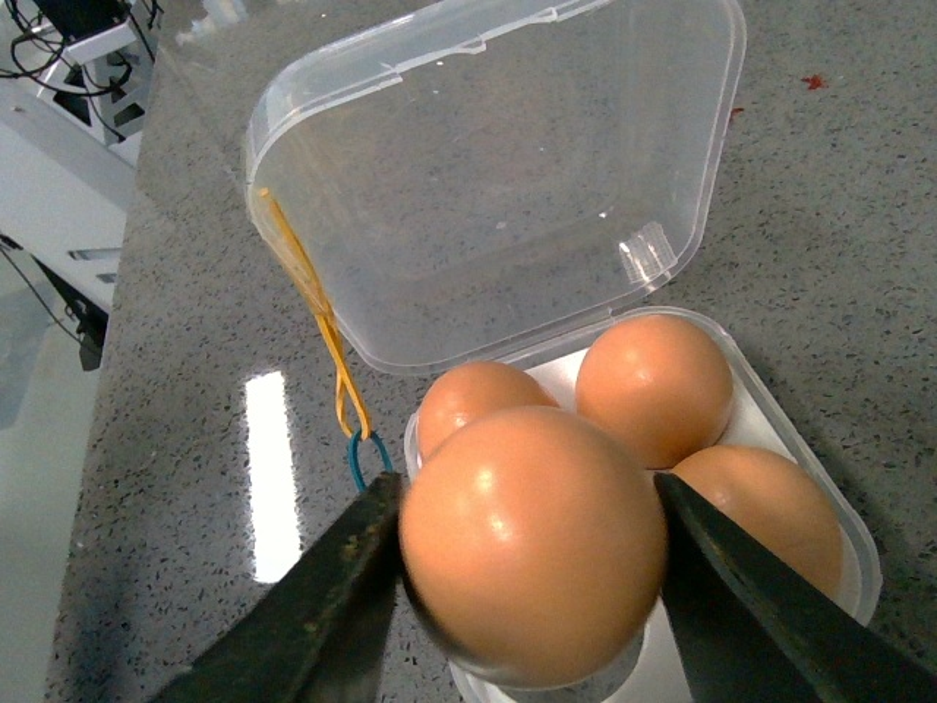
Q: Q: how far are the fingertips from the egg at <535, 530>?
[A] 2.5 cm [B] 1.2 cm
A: [A] 2.5 cm
